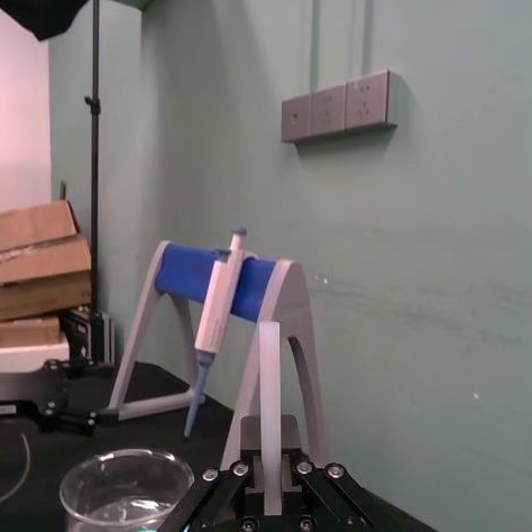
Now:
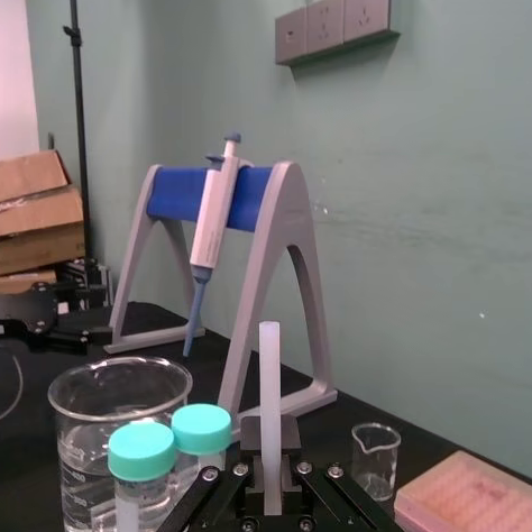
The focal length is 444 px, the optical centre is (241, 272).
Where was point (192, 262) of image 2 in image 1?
[197, 346]
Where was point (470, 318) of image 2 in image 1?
[464, 397]
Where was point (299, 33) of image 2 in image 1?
[303, 116]
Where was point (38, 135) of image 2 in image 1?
[51, 183]
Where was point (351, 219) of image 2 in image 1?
[350, 291]
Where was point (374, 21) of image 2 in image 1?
[373, 114]
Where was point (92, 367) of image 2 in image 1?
[100, 459]
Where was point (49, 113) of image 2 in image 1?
[63, 163]
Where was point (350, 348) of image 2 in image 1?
[347, 417]
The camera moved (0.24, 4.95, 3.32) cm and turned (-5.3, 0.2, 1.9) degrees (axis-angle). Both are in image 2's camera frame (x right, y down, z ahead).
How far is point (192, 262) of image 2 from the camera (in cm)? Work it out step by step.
Same point in image 1: (197, 346)
Lens distortion: small
With the camera's turn undone = (197, 346) rotated by (5.3, -0.2, -1.9) degrees = (198, 306)
Shift in y = 306 - 262 = 44 px
Pixels from centre = 306 - 272 = 34 px
Depth = (focal length × move down - pixels from centre × move ahead) / shift = (444 × 4.95 - 34 × 3.32) / 44 = (2197.8 - 112.88) / 44 = 2084.92 / 44 = 47.4 cm
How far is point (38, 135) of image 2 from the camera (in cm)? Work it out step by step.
Same point in image 1: (51, 183)
Lens distortion: small
With the camera's turn undone = (51, 183) rotated by (5.3, -0.2, -1.9) degrees = (41, 146)
Shift in y = 146 - 135 = 11 px
Pixels from centre = 146 - 272 = -126 px
Depth = (focal length × move down - pixels from centre × move ahead) / shift = (444 × 4.95 - (-126) × 3.32) / 11 = (2197.8 - (-418.32)) / 11 = 2616.12 / 11 = 237.8 cm
